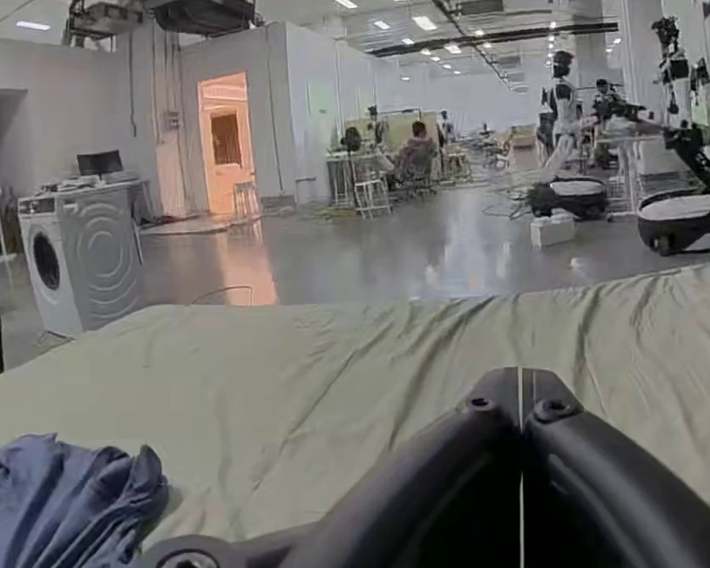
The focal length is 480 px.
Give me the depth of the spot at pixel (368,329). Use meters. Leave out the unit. 1.13
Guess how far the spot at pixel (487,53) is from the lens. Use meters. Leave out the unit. 6.65
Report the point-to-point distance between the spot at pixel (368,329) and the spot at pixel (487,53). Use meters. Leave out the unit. 6.90
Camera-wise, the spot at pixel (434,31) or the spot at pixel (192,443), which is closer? spot at pixel (192,443)
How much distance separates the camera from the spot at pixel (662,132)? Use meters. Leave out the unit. 2.40
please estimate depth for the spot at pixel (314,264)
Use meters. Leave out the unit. 4.19
